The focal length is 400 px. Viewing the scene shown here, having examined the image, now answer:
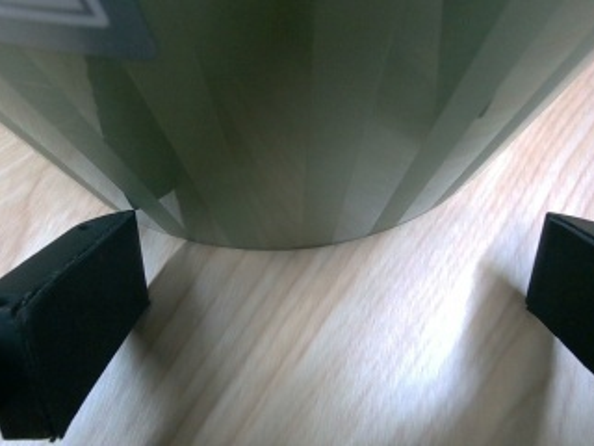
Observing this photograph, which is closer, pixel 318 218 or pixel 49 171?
pixel 318 218

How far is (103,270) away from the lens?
2.81 inches

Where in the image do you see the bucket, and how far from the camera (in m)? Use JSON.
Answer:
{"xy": [281, 121], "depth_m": 0.052}

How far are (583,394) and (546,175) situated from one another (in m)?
0.056

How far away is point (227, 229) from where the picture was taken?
89mm

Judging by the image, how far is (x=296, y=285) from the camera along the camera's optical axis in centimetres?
9.8

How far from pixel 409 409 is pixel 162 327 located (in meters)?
0.058

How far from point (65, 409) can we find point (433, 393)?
71 millimetres

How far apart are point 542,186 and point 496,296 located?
3.5cm

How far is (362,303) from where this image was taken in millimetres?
96

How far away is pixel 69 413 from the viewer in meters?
0.063

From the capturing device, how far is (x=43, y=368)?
2.25 inches

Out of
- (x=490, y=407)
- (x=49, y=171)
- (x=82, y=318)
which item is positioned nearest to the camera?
(x=82, y=318)

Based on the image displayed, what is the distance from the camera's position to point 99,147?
65mm

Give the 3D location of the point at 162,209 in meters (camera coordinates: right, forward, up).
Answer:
(-0.026, 0.078, 0.003)

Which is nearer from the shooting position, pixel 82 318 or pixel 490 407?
pixel 82 318

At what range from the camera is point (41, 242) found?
10.3 cm

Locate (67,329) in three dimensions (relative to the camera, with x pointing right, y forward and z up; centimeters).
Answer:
(-3.5, 6.2, -1.6)
